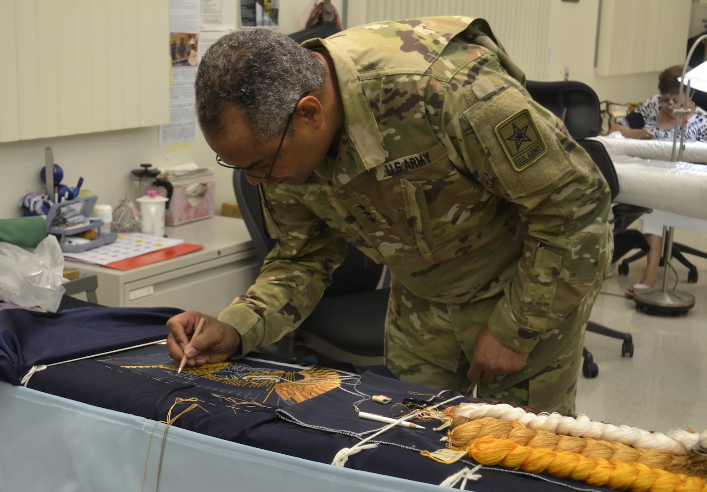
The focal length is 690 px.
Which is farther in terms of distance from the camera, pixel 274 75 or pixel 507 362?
pixel 507 362

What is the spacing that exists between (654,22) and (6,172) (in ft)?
24.1

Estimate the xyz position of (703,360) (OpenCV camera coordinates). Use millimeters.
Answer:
(1693, 554, 3340)

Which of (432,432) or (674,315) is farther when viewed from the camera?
(674,315)

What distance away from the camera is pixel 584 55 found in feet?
21.4

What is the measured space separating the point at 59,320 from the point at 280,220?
19.8 inches

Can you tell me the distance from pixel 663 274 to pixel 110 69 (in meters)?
3.79

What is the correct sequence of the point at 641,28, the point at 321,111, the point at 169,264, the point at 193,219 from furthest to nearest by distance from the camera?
the point at 641,28, the point at 193,219, the point at 169,264, the point at 321,111

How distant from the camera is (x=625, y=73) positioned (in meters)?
7.24

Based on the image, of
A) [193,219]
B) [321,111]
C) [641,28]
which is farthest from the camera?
[641,28]

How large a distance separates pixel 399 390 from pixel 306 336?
127 centimetres

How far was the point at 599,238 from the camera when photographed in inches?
46.3

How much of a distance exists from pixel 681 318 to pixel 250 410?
11.6 feet

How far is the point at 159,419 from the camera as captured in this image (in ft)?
3.40

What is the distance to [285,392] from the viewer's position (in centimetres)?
114

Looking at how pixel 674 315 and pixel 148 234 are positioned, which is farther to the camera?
pixel 674 315

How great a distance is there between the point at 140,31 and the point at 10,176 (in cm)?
71

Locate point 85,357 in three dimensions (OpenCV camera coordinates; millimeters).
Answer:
(-485, 201, 1247)

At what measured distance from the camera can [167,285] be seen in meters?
2.20

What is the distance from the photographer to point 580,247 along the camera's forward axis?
1.17 meters

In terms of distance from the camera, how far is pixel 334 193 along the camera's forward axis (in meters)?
1.28

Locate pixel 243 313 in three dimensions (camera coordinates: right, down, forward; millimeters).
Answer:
(-213, 131, 1339)

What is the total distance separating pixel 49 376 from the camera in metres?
1.17
